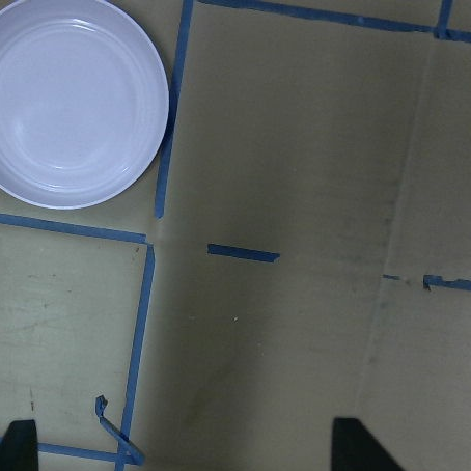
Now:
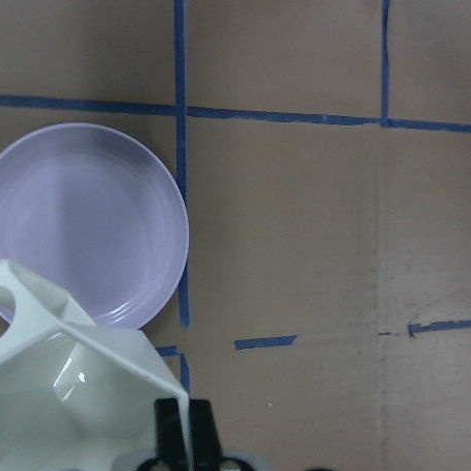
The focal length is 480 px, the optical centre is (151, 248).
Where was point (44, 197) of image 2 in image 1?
[36, 63]
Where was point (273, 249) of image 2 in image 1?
[269, 157]
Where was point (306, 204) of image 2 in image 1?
[318, 114]
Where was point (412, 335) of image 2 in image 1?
[427, 287]
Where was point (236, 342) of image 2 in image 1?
[209, 246]
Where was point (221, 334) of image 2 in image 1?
[196, 234]
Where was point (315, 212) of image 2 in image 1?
[328, 124]
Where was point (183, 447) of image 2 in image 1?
on the gripper
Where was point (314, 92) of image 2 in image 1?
out of view
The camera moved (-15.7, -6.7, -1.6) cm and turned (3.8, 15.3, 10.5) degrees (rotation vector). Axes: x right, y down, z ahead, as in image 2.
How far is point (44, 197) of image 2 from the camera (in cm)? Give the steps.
In image 1: (36, 63)
Lens distortion: small
Without the rotation = (36, 63) rotated by (-3.8, -15.3, -10.5) degrees = (-141, 118)
Disparity in x = -141 - 44 = -185 px
Pixels from centre = -141 - 151 = -292 px
Depth = (focal length * move right - pixels from centre * move ahead) / disparity = (480 * (-15.7) - (-292) * (-1.6)) / (-185) = (-7536 - 467.2) / (-185) = -8003.2 / (-185) = 43.3 cm
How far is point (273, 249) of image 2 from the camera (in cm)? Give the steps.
In image 1: (269, 157)
Lens distortion: small
Without the rotation = (269, 157) rotated by (-3.8, -15.3, -10.5) degrees = (124, 184)
Disparity in x = 124 - 273 = -149 px
Pixels from centre = 124 - 151 = -27 px
Depth = (focal length * move right - pixels from centre * move ahead) / disparity = (480 * (-15.7) - (-27) * (-1.6)) / (-149) = (-7536 - 43.2) / (-149) = -7579.2 / (-149) = 50.9 cm
